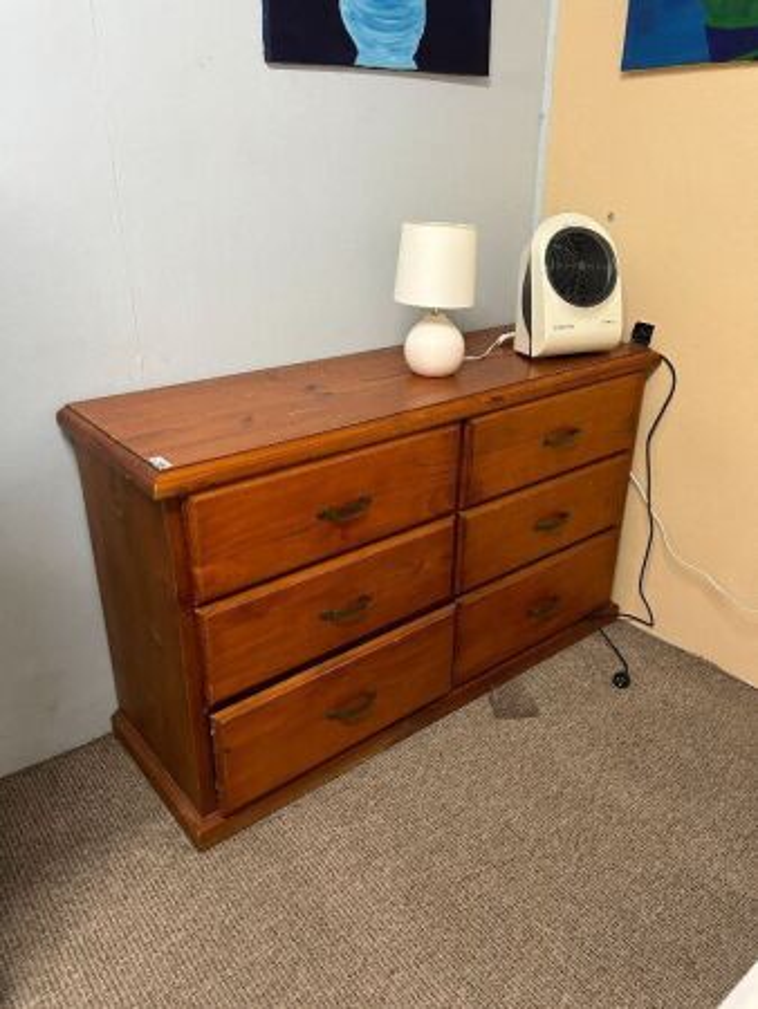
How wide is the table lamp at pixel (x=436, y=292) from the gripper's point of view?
15 centimetres
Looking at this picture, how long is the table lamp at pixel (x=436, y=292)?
31 centimetres
